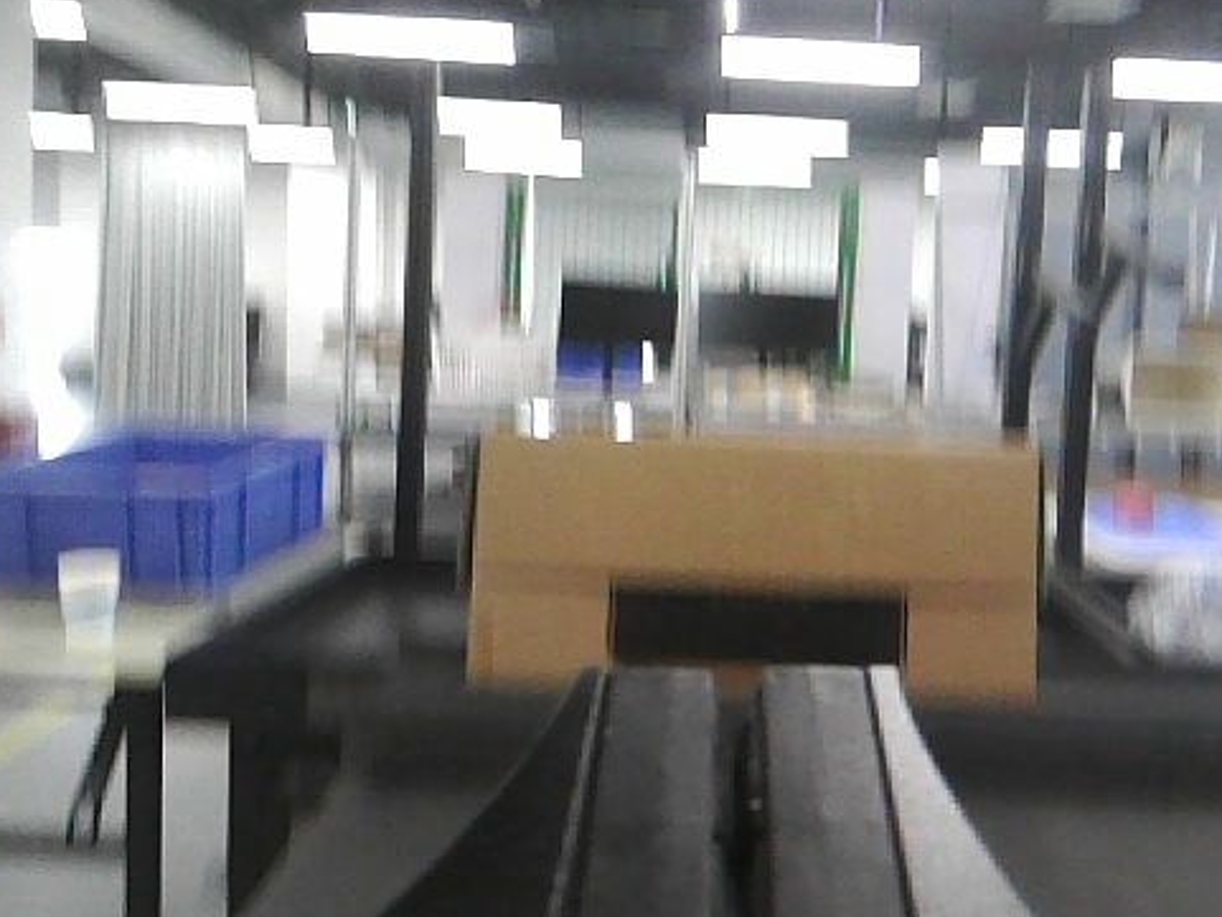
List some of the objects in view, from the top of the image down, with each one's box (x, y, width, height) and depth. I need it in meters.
1. brown cardboard box: [470, 437, 569, 264], 1.026 m
2. white paper cup: [58, 549, 64, 99], 1.568 m

